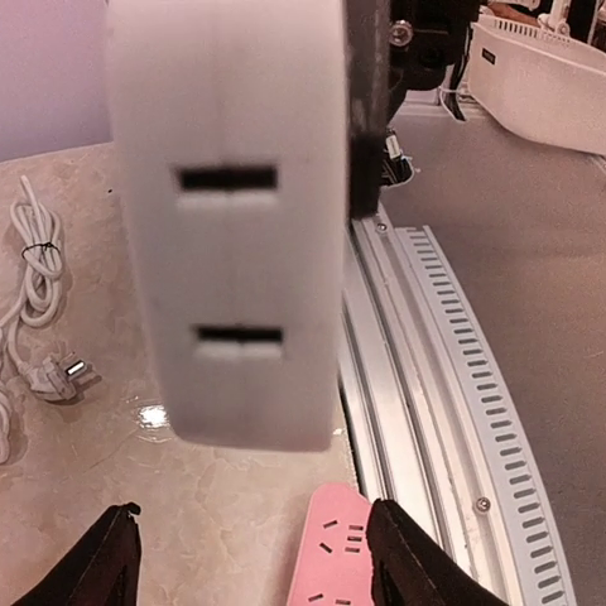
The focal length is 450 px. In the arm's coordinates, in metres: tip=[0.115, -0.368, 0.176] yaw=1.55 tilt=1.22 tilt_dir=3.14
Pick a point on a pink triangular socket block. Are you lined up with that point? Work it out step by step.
Pink triangular socket block: at (333, 567)
Going straight down, the gripper lands at: (269, 597)
Gap right in the picture: about 0.034 m
Gap up in the picture: about 0.010 m
Picture right, in the arm's axes = (cos(yaw), sin(yaw)) = (cos(1.55), sin(1.55)) = (0.021, 1.000)
Picture up, in the arm's axes = (-sin(yaw), cos(yaw)) = (-1.000, 0.021)
Move = gap right * picture right + gap up * picture up = 0.034 * (0.021, 1.000) + 0.010 * (-1.000, 0.021) = (-0.009, 0.034) m
Goal = tip + move = (0.115, -0.368) + (-0.009, 0.034) = (0.106, -0.334) m
Distance to move = sqrt((-0.009)^2 + 0.034^2) = 0.035 m
Lined up (within 0.02 m)? 0.035 >= 0.02, so no
